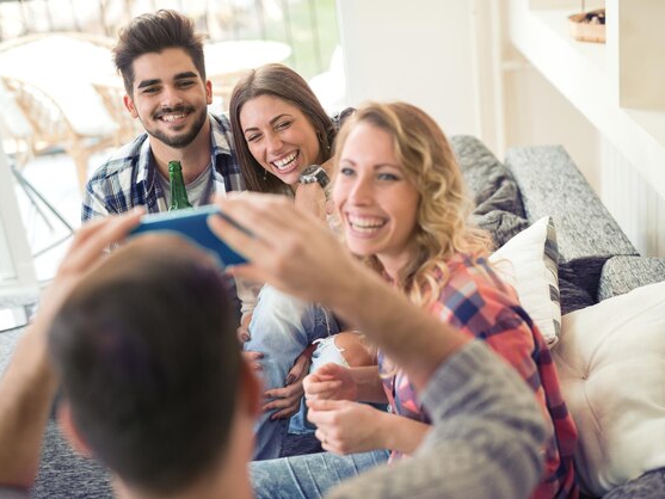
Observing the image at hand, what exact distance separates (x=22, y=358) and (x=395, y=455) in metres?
0.82

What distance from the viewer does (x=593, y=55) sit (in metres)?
2.58

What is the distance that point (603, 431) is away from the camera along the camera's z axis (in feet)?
5.16

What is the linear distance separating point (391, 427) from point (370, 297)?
656 millimetres

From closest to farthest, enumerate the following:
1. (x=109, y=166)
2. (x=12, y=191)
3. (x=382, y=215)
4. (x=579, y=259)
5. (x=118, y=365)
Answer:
1. (x=118, y=365)
2. (x=382, y=215)
3. (x=579, y=259)
4. (x=109, y=166)
5. (x=12, y=191)

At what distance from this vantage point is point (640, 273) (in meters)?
1.97

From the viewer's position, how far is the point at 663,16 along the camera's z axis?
7.12ft

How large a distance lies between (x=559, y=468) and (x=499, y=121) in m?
2.86

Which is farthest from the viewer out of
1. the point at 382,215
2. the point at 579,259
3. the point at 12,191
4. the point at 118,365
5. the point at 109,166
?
the point at 12,191

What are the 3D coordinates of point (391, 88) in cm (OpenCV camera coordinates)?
(25, -68, 421)

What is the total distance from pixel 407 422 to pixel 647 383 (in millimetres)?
398

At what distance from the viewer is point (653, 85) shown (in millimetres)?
2207

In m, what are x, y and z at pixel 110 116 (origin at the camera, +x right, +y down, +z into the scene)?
(-1.02, -0.61, 4.60)

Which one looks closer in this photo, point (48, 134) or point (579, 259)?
point (579, 259)

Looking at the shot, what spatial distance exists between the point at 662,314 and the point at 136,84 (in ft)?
4.99

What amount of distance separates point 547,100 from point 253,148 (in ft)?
7.23

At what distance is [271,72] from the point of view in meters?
2.40

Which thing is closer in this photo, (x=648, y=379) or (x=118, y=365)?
(x=118, y=365)

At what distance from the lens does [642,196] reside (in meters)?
2.88

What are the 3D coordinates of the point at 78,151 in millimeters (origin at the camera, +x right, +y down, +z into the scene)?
(-1176, -456, 4628)

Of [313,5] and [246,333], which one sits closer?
[246,333]

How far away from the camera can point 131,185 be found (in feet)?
8.51

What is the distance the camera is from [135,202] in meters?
2.59
